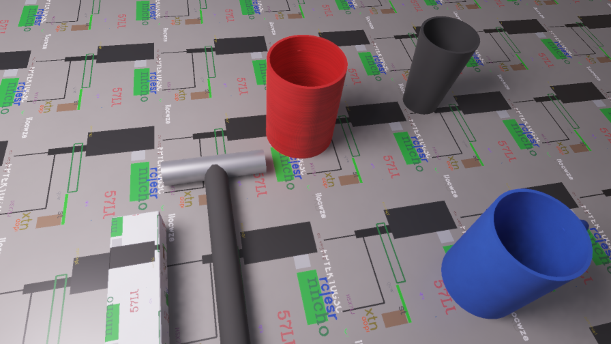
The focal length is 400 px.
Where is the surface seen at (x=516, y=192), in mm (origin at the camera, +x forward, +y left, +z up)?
(336, -180, -17)

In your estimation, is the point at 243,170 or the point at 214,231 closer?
the point at 214,231

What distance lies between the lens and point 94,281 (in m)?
0.369

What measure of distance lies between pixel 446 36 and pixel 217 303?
0.406 m

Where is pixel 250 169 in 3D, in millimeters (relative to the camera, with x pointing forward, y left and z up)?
(434, 60, 3)

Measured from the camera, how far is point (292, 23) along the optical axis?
2.036 feet

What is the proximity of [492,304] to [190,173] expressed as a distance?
31.8 cm

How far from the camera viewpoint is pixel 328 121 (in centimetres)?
43.4

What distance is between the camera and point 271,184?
447 millimetres

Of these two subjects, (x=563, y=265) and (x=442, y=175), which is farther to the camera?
(x=442, y=175)

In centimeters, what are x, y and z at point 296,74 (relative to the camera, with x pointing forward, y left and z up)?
(46.7, 1.1, 11.5)

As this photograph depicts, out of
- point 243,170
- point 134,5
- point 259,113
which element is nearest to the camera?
point 243,170

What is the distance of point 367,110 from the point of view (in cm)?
52.6

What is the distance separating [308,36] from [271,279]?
0.256m

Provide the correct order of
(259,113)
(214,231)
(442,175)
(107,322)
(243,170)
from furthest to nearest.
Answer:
(259,113) > (442,175) > (243,170) > (214,231) > (107,322)

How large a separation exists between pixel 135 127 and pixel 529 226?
0.440 metres

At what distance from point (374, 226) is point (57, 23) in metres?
0.534

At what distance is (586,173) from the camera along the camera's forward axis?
0.496 metres

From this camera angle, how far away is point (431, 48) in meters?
0.444

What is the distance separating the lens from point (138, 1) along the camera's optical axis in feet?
2.033

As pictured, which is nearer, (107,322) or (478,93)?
(107,322)

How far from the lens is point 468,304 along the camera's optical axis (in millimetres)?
373

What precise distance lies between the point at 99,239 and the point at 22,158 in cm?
14.4
